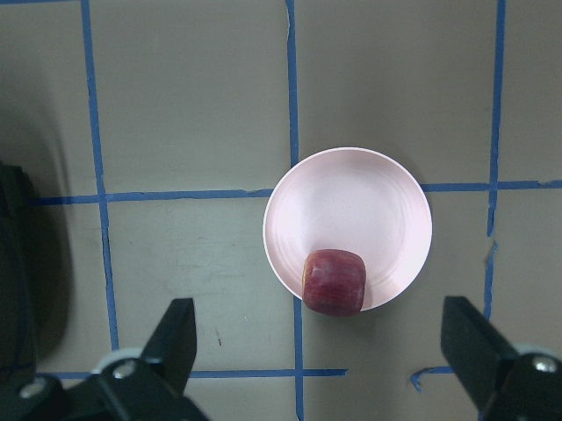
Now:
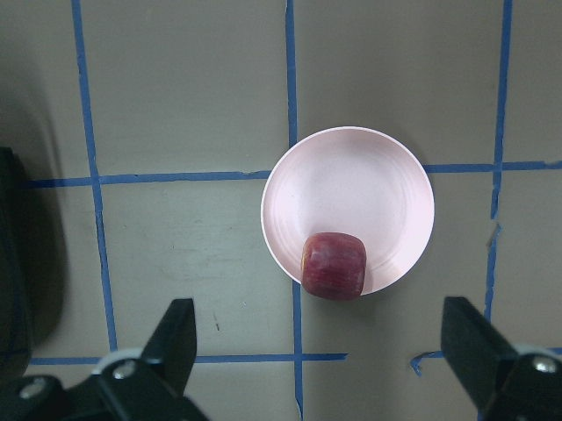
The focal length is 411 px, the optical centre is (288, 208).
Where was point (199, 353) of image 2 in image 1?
[200, 367]
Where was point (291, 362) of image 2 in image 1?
[292, 377]
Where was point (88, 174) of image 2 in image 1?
[95, 192]
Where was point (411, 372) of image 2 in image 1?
[411, 388]
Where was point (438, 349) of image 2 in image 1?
[438, 364]
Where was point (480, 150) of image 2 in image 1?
[476, 170]
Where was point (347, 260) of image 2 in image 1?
[347, 276]
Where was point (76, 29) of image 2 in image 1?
[87, 53]
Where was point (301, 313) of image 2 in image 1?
[302, 329]
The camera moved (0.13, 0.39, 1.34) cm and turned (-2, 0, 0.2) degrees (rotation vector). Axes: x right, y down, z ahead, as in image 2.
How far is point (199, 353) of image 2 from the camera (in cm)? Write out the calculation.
In image 1: (200, 367)
Lens distortion: small
Without the rotation = (200, 367) rotated by (2, 0, -0.2) degrees = (202, 351)
Parallax in x = 202 - 199 = 3 px, too small to triangulate
Depth ≈ 53.1 cm
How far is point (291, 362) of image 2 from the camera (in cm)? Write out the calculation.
In image 1: (292, 377)
Lens distortion: small
Without the rotation = (292, 377) rotated by (2, 0, -0.2) degrees = (293, 360)
Parallax in x = 293 - 291 = 2 px, too small to triangulate
Depth ≈ 53.2 cm
